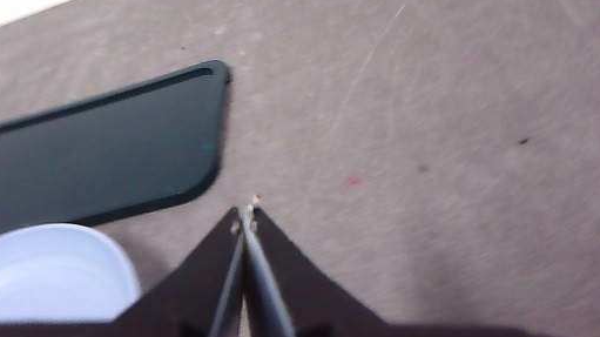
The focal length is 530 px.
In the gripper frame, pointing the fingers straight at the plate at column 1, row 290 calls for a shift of 0.15 m left and 0.15 m down.
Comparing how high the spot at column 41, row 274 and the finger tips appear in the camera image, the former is lower.
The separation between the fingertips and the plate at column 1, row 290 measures 0.26 m.
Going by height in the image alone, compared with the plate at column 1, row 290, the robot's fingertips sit higher.
